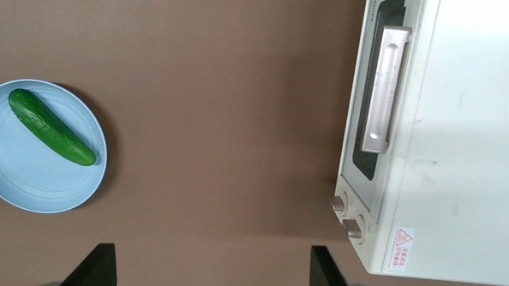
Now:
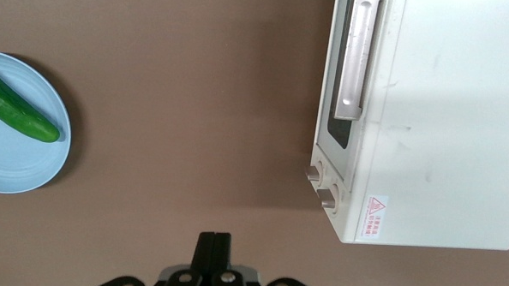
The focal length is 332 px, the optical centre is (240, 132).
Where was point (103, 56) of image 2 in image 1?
[141, 87]
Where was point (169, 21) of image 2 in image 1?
[203, 56]
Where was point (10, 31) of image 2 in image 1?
[59, 63]
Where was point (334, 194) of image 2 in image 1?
[360, 225]
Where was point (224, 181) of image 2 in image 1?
[249, 208]
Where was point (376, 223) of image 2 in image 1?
[403, 255]
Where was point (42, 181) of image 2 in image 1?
[77, 203]
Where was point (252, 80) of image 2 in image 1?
[279, 112]
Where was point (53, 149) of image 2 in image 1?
[89, 172]
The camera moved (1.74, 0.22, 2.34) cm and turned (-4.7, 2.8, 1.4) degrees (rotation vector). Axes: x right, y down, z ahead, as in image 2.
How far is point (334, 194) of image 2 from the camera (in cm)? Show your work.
Same point in image 1: (360, 225)
Lens distortion: small
With the camera's turn undone = (360, 225) rotated by (4.7, -2.8, -1.4) degrees = (342, 192)
Shift in x = 342 − 334 = 8 px, too small to triangulate
Depth by eye ≈ 40.9 cm
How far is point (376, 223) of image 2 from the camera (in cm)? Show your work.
Same point in image 1: (403, 255)
Lens distortion: small
With the camera's turn undone = (403, 255) rotated by (4.7, -2.8, -1.4) degrees = (382, 219)
Shift in x = 382 − 376 = 6 px, too small to triangulate
Depth by eye ≈ 36.8 cm
